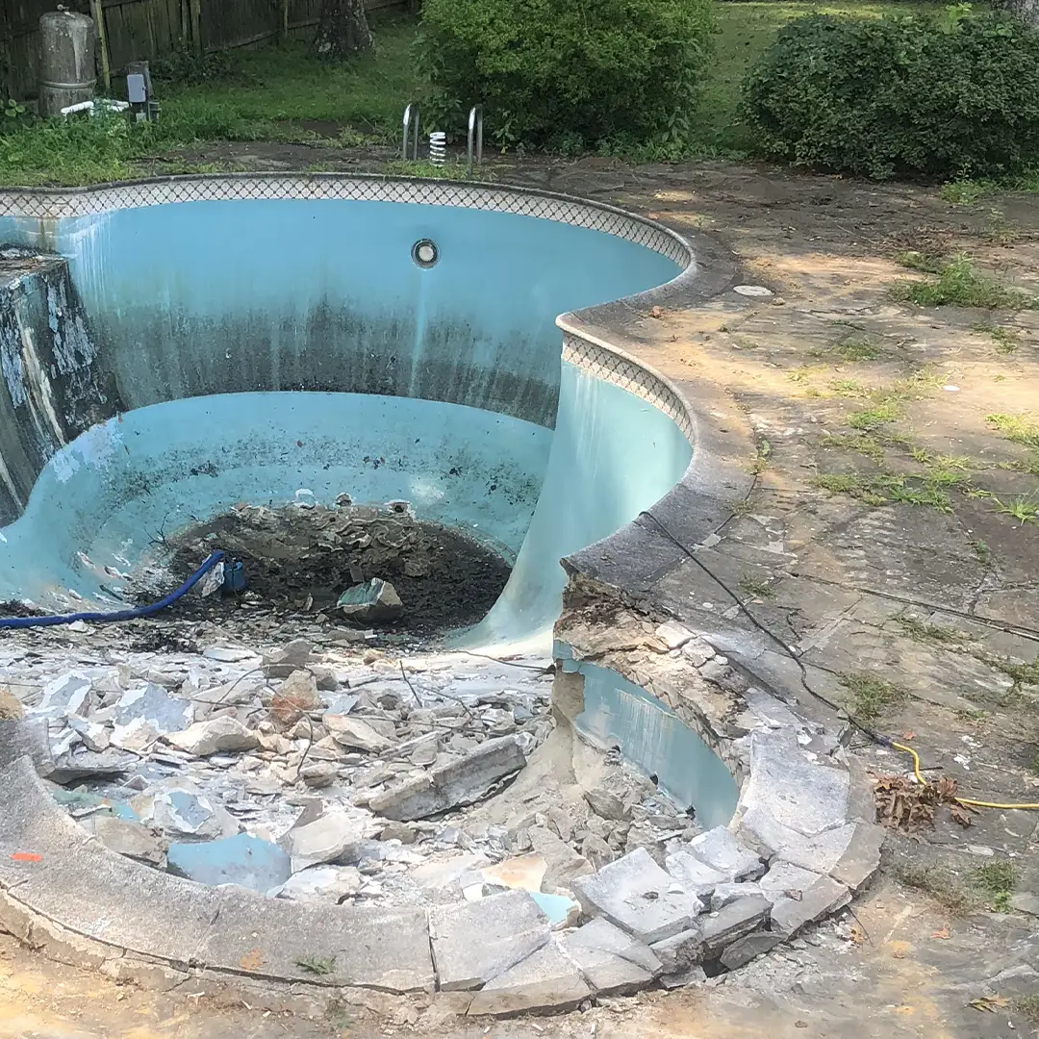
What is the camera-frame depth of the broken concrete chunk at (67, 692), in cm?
589.1
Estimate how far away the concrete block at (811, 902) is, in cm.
414.1
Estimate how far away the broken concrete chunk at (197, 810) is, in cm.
504.7
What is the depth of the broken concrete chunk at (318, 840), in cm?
484.8
